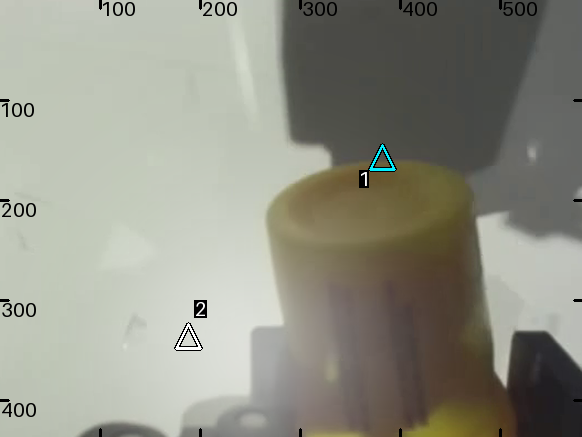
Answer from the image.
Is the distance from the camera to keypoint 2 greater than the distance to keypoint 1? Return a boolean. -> True
